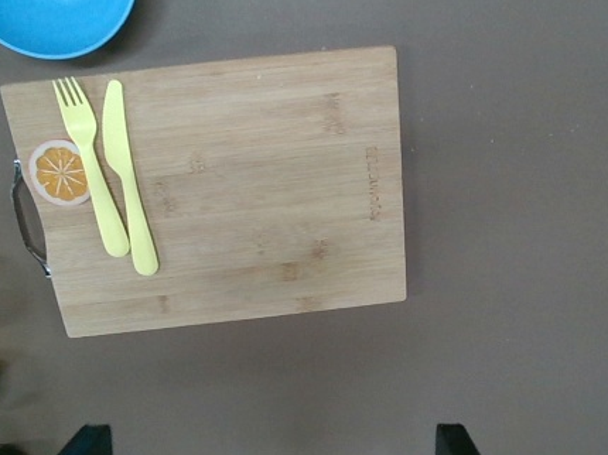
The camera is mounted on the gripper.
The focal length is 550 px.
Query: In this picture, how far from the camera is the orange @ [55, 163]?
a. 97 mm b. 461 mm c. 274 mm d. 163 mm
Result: b
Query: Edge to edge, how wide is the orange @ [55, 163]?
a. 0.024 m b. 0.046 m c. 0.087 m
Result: b
